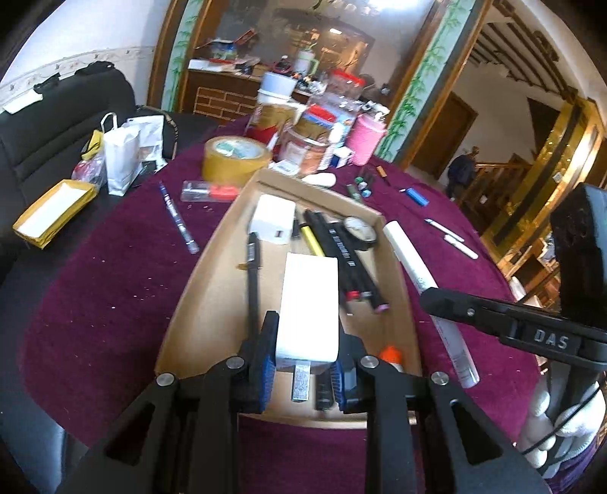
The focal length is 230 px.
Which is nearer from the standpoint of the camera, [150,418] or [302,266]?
[150,418]

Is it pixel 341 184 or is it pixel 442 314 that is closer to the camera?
pixel 442 314

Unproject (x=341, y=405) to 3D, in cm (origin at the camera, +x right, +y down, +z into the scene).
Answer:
(1.3, 5.0, 6.7)

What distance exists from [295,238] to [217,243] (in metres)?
0.103

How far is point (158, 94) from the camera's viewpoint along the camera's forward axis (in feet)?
3.469

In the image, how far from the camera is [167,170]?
0.306m

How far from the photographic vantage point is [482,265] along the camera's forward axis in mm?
507

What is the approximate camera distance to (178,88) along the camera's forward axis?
1.009m

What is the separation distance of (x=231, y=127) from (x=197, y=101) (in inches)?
36.23

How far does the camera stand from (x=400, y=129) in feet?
4.188

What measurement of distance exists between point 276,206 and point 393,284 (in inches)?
6.80

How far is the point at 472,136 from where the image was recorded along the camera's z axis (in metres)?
3.603

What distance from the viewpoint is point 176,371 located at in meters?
0.143

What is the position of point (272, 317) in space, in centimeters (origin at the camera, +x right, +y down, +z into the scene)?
(-1.4, 2.8, 10.4)

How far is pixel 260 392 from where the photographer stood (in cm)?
6.6

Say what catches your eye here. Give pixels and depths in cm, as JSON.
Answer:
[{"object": "white charger", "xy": [309, 307], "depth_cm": 9.3}]

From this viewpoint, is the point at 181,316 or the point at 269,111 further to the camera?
the point at 269,111

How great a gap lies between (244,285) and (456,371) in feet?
0.656
